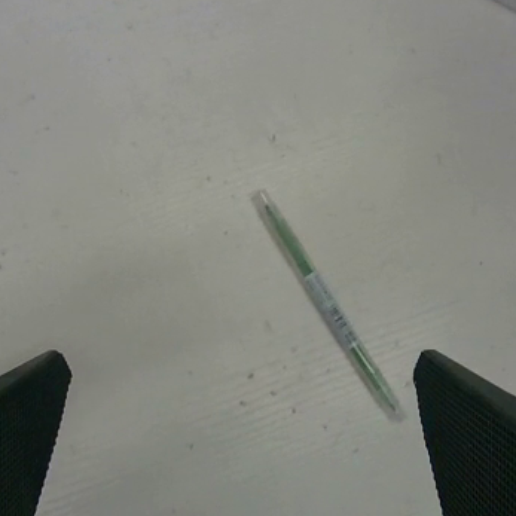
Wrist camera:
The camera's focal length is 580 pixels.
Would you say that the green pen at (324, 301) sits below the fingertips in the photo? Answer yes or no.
no
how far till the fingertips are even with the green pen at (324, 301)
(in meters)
0.137 meters
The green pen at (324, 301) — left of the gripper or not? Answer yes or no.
no
